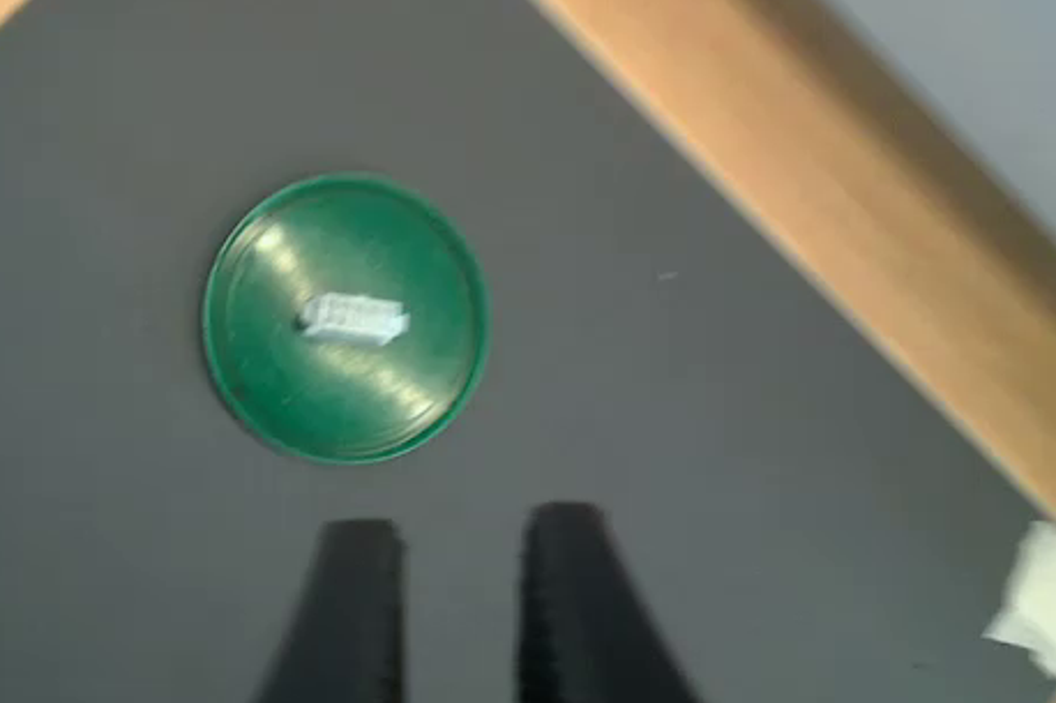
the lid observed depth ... 40.4 cm
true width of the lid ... 8.5 cm
